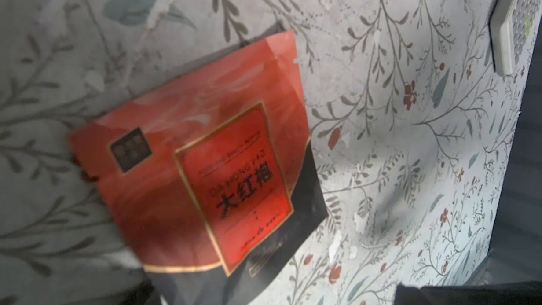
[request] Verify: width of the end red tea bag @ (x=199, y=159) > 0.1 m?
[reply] no
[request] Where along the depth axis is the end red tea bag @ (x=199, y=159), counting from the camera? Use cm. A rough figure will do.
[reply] 10 cm
